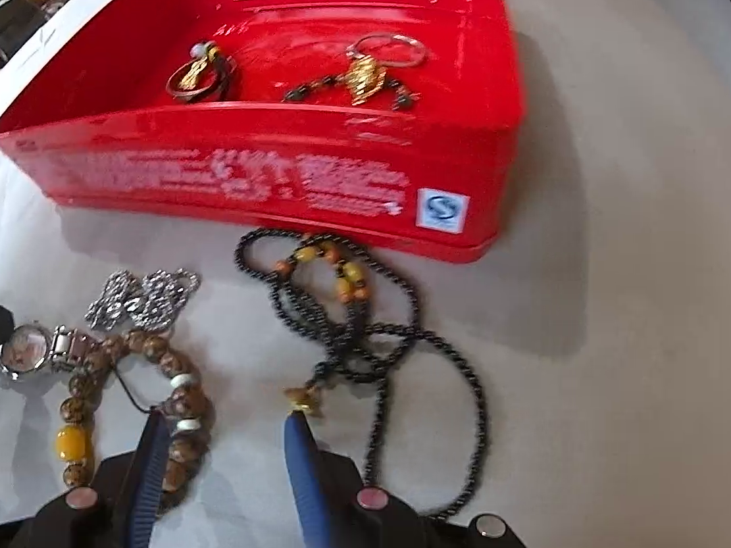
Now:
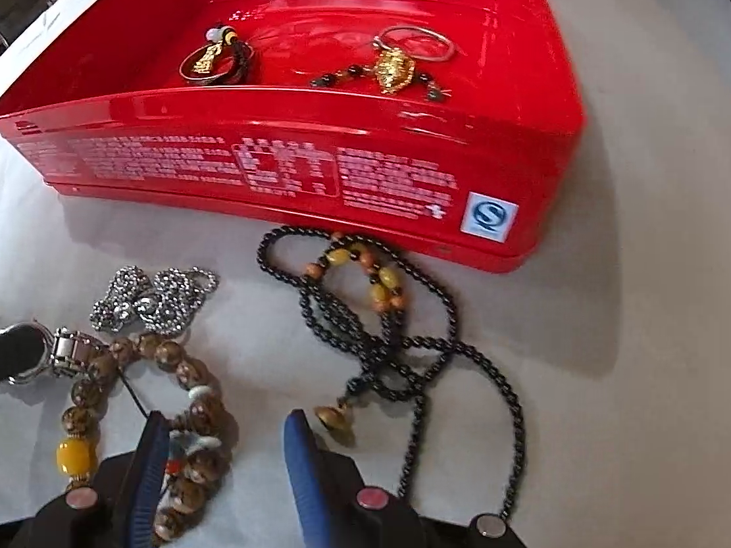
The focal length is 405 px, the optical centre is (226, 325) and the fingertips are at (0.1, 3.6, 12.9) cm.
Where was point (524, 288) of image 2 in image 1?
[483, 275]
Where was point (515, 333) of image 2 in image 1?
[475, 319]
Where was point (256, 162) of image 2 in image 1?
[229, 171]
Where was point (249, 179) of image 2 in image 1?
[224, 186]
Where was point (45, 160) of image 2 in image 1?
[42, 175]
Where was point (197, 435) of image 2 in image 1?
[179, 419]
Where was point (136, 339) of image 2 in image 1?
[126, 335]
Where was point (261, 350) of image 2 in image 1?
[238, 341]
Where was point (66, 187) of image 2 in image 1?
[63, 198]
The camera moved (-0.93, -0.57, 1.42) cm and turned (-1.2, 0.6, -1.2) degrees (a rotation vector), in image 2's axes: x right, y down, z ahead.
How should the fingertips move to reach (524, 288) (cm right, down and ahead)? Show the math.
Match in image 1: (483, 275)
Lens distortion: too large to triangulate
Depth ≈ 11.5 cm
Right of the camera ≈ 10.6 cm
Down from the camera ≈ -1.3 cm
Offset = (right, down, depth) − fingertips = (10.6, -1.3, 11.5) − (0.1, 3.6, 12.9) = (10.5, -4.9, -1.4) cm
Would the fingertips close on that exact spot? no
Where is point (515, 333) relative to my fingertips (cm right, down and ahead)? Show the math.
Match in image 1: (475, 319)
Lens distortion: too large to triangulate
Depth ≈ 11.1 cm
Right of the camera ≈ 9.8 cm
Down from the camera ≈ 0.3 cm
Offset = (right, down, depth) − fingertips = (9.8, 0.3, 11.1) − (0.1, 3.6, 12.9) = (9.7, -3.3, -1.8) cm
Would the fingertips close on that exact spot? no
